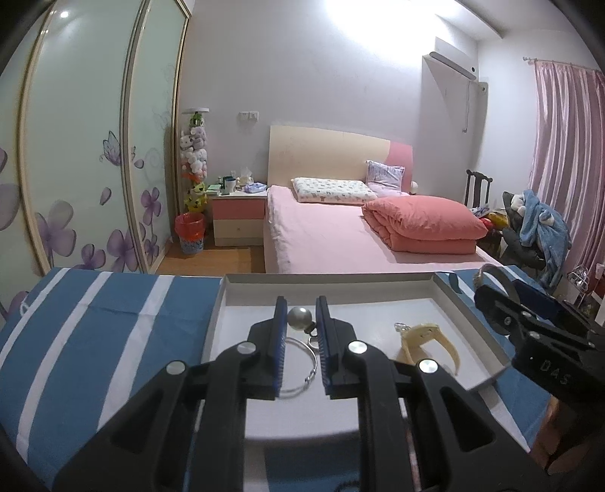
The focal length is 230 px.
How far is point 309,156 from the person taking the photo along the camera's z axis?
79.15 inches

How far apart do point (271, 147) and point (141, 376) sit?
2.036 m

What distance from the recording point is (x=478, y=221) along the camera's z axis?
114.6 centimetres

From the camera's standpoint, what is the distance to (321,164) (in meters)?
2.056

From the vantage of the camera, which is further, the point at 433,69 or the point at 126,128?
the point at 433,69

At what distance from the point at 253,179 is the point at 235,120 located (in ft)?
1.930

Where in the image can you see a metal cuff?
(501, 288)

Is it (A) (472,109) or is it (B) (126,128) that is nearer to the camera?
(B) (126,128)

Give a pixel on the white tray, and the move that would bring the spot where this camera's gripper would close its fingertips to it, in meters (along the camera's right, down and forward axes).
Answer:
[469, 322], offset (0.234, 0.071, 0.120)

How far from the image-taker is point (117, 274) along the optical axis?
1.002 ft

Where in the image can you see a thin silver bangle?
[303,363]

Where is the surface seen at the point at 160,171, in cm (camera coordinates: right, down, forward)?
(-114.3, -60.6, 155.0)

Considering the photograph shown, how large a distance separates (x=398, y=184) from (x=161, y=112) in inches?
88.77

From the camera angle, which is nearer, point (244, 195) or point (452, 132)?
point (244, 195)

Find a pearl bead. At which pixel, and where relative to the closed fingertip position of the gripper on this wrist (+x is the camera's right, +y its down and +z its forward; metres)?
(300,319), offset (-0.001, 0.004, -0.011)

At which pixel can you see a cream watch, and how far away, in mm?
(425,337), 219 mm

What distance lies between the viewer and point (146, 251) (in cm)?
137.8

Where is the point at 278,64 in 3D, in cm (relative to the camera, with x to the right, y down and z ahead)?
(-21.3, -166.1, 162.6)

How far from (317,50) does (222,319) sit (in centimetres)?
237.1

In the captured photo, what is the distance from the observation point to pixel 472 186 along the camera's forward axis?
6.899 ft

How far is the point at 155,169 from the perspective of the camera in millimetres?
1471

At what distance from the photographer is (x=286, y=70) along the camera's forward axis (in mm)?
1666
